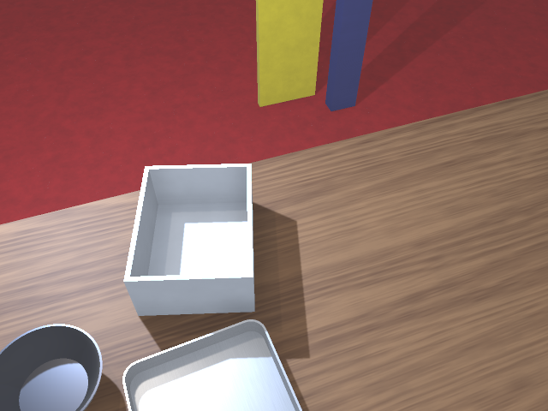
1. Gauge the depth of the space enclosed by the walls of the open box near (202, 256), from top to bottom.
8.1cm.
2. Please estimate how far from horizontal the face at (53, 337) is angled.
59°.
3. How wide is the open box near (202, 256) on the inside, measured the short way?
14.6cm.
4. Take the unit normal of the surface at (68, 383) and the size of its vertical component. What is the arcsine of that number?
90°.
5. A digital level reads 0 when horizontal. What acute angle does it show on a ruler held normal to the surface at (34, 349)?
34°.
